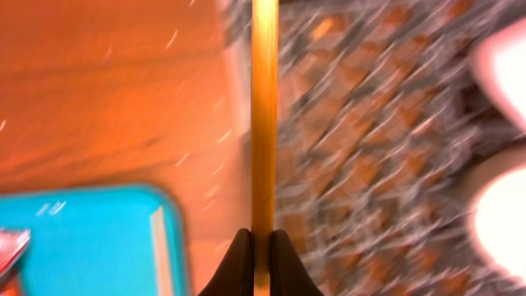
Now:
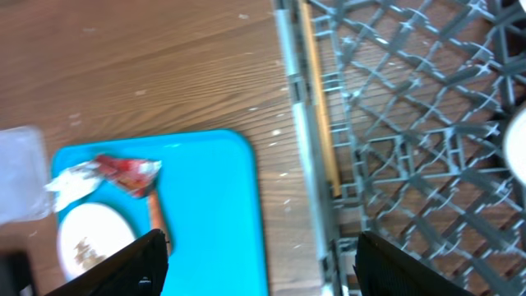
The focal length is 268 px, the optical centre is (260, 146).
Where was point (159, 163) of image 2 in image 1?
[26, 237]
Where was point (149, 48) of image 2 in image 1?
[23, 60]
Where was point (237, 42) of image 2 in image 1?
[164, 70]
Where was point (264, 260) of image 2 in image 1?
out of view
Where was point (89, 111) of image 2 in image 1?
out of view
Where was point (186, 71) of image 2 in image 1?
[83, 101]
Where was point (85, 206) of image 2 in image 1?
out of view
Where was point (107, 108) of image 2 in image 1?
out of view
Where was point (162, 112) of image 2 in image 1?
[38, 156]
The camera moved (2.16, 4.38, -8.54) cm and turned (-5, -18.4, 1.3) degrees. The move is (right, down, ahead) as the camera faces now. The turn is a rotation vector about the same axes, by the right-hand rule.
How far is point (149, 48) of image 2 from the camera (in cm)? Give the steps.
Same point in image 1: (23, 60)
Lens distortion: small
Corrected for the turn = (23, 60) rotated by (5, 18.4, -1.3) degrees = (140, 56)
Parallax in x = 140 - 149 = -9 px, too small to triangulate
Estimated depth ≈ 43.7 cm
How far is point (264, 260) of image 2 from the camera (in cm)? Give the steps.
Same point in image 1: out of view, so can't triangulate
Estimated depth ≈ 39.5 cm
